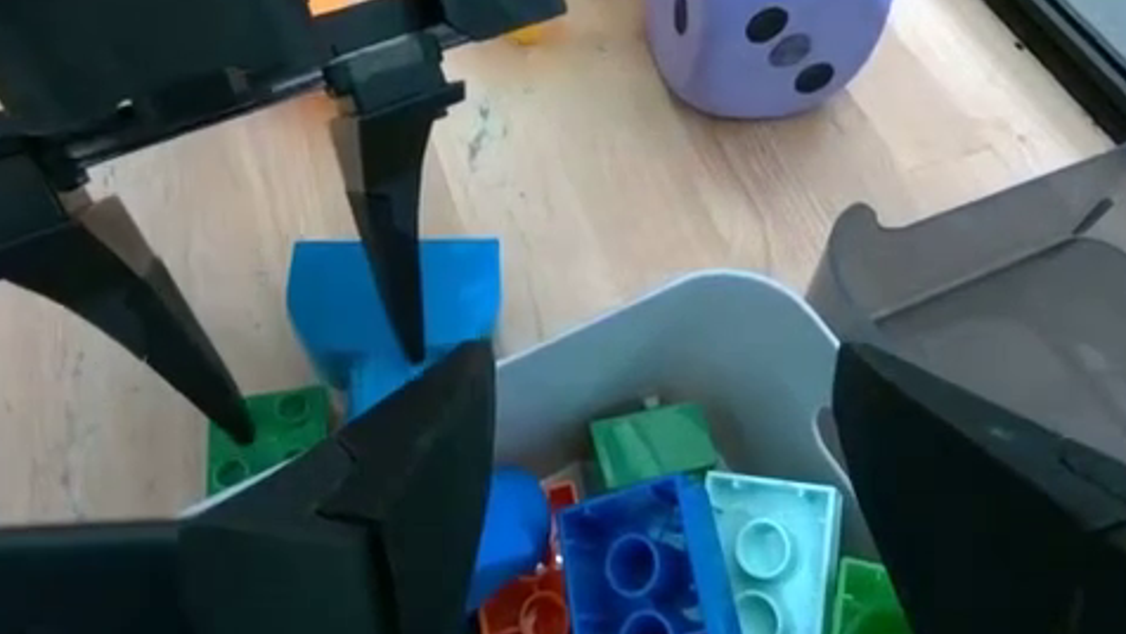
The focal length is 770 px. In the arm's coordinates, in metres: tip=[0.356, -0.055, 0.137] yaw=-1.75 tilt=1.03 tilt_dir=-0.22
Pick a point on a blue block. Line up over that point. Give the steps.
Blue block: at (644, 561)
Spot straight below the gripper: (617, 541)
Gap right in the picture: about 0.007 m
Gap up in the picture: about -0.003 m
Picture right, in the arm's axes = (cos(yaw), sin(yaw)) = (cos(-1.75), sin(-1.75)) = (-0.178, -0.984)
Picture up, in the arm's axes = (-sin(yaw), cos(yaw)) = (0.984, -0.178)
Move = gap right * picture right + gap up * picture up = 0.007 * (-0.178, -0.984) + (-0.003) * (0.984, -0.178) = (-0.004, -0.006) m
New position = tip + move = (0.356, -0.055) + (-0.004, -0.006) = (0.352, -0.061) m
Length of the move = sqrt((-0.004)^2 + (-0.006)^2) = 0.007 m
Lined up to begin with (within 0.02 m)? 0.007 < 0.02, so yes
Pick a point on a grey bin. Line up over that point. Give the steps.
Grey bin: at (1122, 296)
Spot straight below the gripper: (617, 541)
Gap right in the picture: about 0.204 m
Gap up in the picture: about 0.115 m
Picture right, in the arm's axes = (cos(yaw), sin(yaw)) = (cos(-1.75), sin(-1.75)) = (-0.178, -0.984)
Picture up, in the arm's axes = (-sin(yaw), cos(yaw)) = (0.984, -0.178)
Move = gap right * picture right + gap up * picture up = 0.204 * (-0.178, -0.984) + 0.115 * (0.984, -0.178) = (0.077, -0.221) m
New position = tip + move = (0.356, -0.055) + (0.077, -0.221) = (0.433, -0.276) m
Length of the move = sqrt(0.077^2 + (-0.221)^2) = 0.234 m
Lined up to begin with (within 0.02 m)? 0.234 >= 0.02, so no
